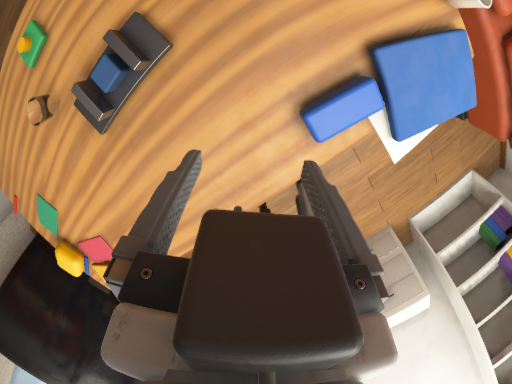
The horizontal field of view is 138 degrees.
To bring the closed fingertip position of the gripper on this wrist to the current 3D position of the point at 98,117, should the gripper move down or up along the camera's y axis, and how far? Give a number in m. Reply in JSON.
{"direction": "up", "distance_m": 0.102}

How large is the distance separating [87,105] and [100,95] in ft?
0.113

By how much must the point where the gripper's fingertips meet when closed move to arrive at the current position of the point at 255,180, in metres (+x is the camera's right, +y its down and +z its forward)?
(0.002, 0.000, 0.243)

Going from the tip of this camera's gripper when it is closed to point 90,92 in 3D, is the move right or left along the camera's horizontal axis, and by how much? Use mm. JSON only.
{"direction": "left", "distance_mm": 282}

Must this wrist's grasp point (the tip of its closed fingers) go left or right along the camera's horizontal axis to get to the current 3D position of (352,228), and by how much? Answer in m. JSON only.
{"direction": "right", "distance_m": 0.051}

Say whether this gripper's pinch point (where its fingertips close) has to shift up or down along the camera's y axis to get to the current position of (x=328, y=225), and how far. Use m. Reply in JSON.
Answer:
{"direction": "down", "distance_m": 0.040}

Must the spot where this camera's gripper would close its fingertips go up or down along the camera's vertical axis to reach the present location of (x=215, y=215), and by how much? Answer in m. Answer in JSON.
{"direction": "down", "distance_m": 0.028}

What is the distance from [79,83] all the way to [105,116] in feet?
0.276

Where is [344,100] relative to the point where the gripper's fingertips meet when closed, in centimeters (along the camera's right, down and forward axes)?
(13.7, -11.6, 11.5)

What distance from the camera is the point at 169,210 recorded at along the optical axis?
0.096 m

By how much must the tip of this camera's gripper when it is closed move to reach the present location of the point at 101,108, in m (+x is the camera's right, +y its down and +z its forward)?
(-0.255, -0.117, 0.102)

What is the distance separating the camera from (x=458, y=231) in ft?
4.266

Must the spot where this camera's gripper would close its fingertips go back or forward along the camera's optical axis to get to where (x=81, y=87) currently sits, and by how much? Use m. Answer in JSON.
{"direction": "forward", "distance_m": 0.075}

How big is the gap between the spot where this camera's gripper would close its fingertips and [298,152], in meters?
0.231

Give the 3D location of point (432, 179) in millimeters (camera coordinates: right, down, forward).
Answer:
(1436, -102, 1307)

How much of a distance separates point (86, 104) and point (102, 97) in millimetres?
35

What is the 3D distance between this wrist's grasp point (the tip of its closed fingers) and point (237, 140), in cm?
21.1

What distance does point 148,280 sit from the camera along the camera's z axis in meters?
0.053

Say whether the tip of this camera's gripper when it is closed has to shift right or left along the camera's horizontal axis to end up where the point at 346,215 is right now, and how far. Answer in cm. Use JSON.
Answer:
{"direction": "right", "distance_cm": 5.2}

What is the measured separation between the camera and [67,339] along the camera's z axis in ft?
2.476
